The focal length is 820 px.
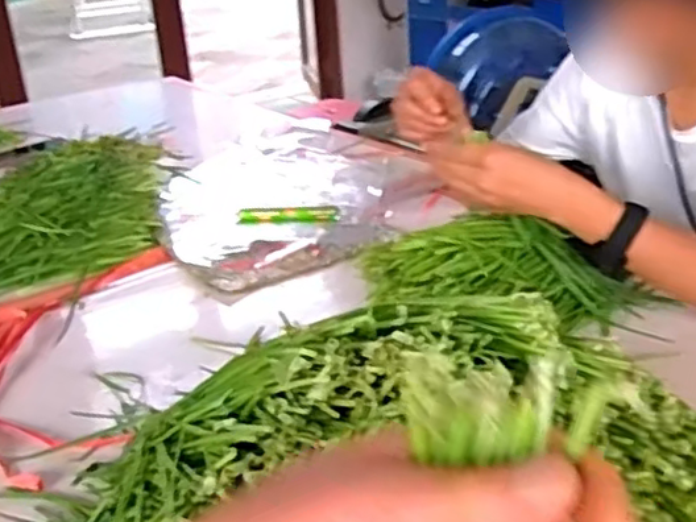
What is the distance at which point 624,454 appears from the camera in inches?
20.31

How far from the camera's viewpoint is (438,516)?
0.664ft

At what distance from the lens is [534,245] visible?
864 mm

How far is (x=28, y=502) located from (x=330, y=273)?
0.457 metres

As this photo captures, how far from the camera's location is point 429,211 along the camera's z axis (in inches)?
45.85

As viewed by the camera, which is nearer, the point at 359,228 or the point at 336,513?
the point at 336,513

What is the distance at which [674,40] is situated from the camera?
888 millimetres

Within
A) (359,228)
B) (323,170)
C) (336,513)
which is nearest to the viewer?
(336,513)

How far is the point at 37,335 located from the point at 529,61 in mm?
1371

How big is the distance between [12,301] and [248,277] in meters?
0.279

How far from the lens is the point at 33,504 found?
647 mm

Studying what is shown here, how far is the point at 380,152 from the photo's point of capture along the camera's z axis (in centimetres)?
138.0

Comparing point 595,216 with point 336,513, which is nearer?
point 336,513

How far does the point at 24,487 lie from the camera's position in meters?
0.664

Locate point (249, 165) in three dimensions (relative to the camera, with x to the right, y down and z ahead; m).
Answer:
(-0.159, -0.155, 1.319)

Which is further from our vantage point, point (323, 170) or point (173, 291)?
point (323, 170)

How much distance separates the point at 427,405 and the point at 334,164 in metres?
1.113

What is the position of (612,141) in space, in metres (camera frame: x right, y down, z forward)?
(0.329, -0.149, 1.044)

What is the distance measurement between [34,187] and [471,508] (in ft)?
3.310

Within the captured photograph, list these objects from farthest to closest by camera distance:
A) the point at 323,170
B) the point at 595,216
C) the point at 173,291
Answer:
the point at 323,170 > the point at 173,291 > the point at 595,216

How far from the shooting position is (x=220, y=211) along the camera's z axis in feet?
3.769

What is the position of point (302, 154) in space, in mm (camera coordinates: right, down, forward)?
(-75, -176, 1357)

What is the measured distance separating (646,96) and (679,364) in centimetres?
32.0
